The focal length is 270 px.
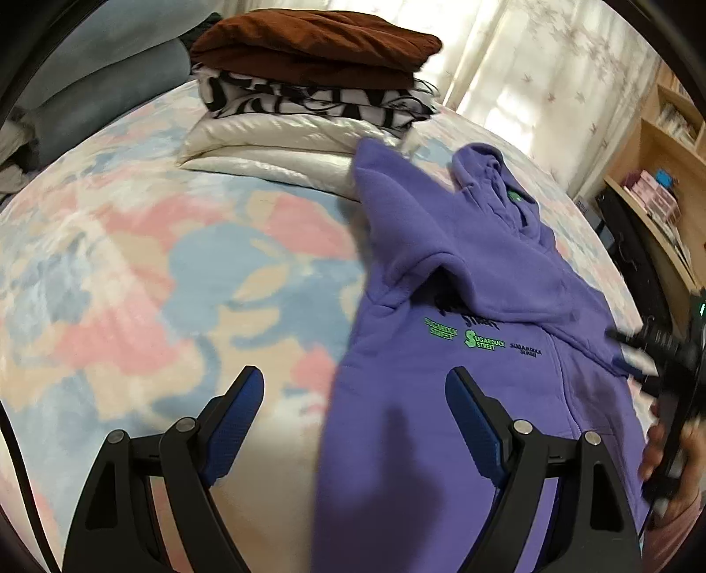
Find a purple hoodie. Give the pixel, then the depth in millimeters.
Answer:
[463, 353], 203 millimeters

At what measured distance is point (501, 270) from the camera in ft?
0.946

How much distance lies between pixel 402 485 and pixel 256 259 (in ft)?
0.630

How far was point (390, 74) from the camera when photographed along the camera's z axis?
0.209 metres

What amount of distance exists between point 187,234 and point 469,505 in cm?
29.6

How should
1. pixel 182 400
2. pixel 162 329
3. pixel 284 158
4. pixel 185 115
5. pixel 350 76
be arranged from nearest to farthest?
1. pixel 182 400
2. pixel 162 329
3. pixel 350 76
4. pixel 284 158
5. pixel 185 115

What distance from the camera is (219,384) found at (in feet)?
0.476

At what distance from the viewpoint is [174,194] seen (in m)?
0.231

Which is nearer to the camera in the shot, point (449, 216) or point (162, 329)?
point (162, 329)

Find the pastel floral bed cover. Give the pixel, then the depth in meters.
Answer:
[155, 287], 0.167 meters

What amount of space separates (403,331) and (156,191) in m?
0.292

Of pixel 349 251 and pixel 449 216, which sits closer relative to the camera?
pixel 349 251

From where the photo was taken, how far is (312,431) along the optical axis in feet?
0.478

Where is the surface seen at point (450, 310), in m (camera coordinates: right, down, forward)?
(0.087, 0.010, 0.229)

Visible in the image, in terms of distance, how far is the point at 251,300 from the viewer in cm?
18.7

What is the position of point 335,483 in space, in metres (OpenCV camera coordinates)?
(-0.009, 0.096, 0.119)

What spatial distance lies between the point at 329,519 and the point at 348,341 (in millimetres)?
119

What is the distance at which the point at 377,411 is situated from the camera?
15.5 centimetres

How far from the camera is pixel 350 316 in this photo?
20.3 cm
